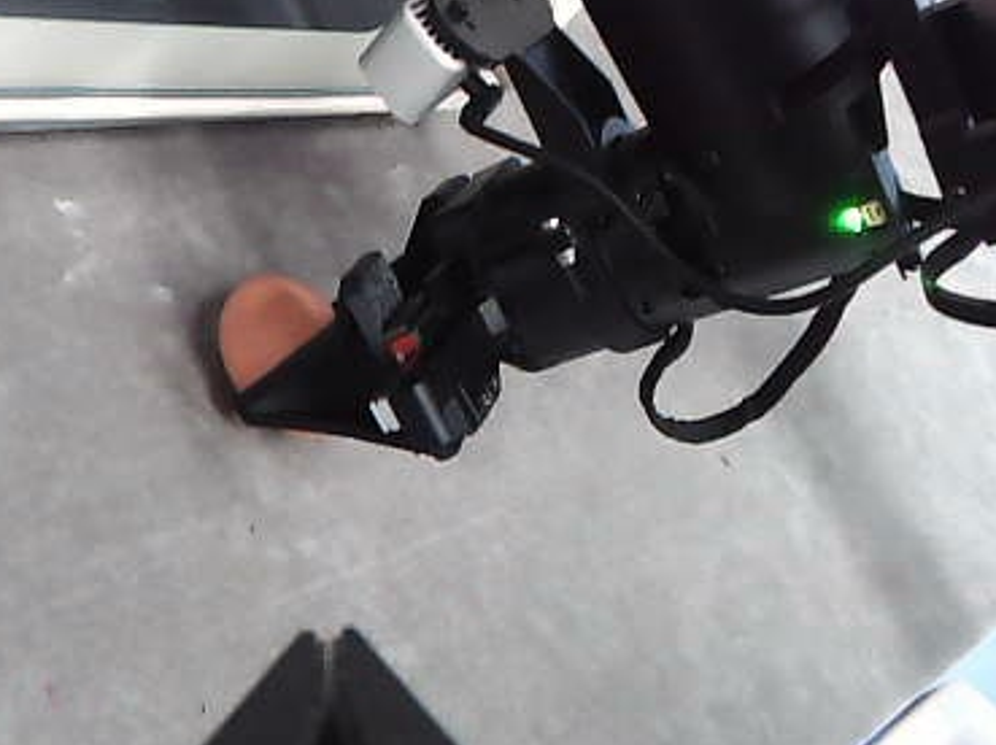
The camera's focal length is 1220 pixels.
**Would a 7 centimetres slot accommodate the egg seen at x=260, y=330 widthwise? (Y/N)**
Y.

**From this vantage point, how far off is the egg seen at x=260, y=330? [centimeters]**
40.7 centimetres.

